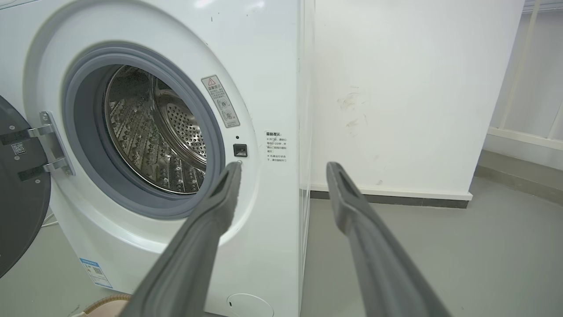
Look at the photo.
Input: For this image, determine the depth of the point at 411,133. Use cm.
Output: About 85.3 centimetres.
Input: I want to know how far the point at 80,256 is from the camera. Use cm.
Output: About 56.5 centimetres.
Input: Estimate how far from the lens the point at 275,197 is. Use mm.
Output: About 361 millimetres.
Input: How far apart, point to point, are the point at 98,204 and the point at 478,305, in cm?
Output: About 100.7 centimetres.
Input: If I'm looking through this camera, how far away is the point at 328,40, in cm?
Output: About 79.9 centimetres.
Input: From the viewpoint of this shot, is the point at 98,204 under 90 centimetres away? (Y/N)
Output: Y.
